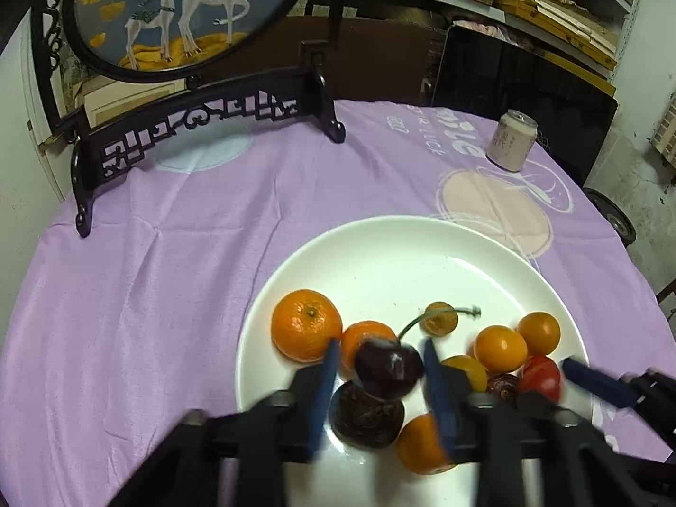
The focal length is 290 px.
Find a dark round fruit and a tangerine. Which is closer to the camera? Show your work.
Dark round fruit: pixel (388, 366), depth: about 10.4 cm
Tangerine: pixel (304, 321), depth: about 16.2 cm
Compare the depths: 10.4 < 16.2
Answer: dark round fruit
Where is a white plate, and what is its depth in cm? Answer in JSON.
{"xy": [380, 270], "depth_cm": 23.3}
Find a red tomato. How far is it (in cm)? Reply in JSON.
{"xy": [541, 374], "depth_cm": 17.6}
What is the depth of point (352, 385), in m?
0.158
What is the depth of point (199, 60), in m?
0.227
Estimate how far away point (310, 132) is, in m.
0.387
